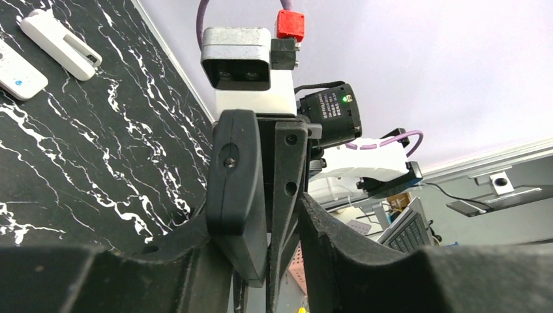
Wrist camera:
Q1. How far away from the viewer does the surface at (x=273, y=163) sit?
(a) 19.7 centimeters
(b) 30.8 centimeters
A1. a

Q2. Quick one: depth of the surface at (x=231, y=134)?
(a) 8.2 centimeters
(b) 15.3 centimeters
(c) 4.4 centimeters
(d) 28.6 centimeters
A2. a

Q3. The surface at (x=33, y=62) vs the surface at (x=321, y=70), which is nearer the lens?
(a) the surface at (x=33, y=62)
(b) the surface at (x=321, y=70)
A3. a

